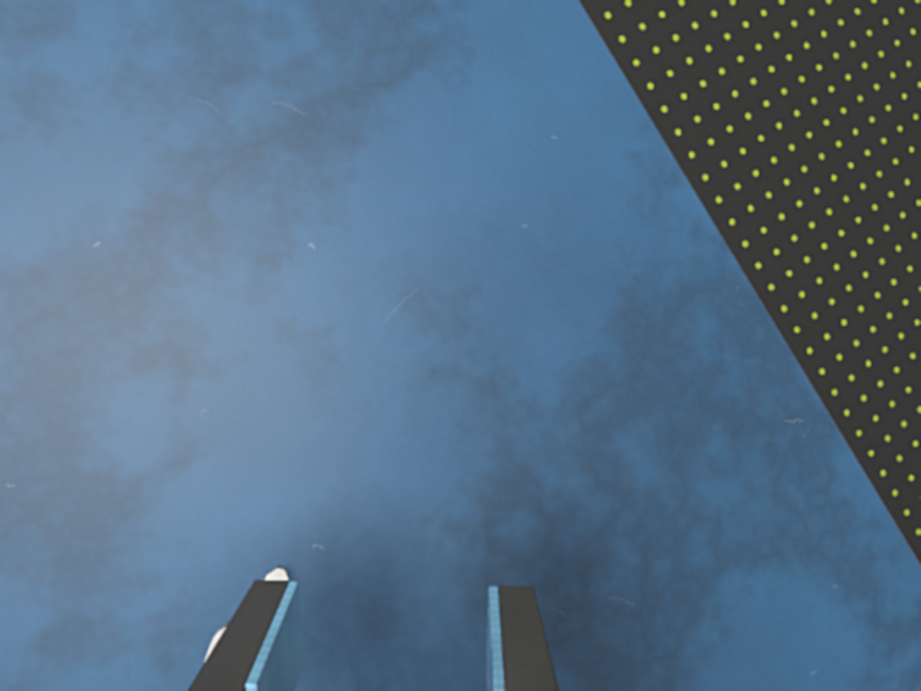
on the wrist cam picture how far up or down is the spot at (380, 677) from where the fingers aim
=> Down 2.5 in
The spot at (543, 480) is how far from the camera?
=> 8.3 in
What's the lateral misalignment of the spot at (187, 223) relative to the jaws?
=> Left 2.9 in
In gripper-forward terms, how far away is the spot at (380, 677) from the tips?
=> 1.7 in
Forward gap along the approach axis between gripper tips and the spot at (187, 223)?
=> 3.1 in
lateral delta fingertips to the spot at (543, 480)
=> Right 1.8 in
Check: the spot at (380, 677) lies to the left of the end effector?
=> Yes
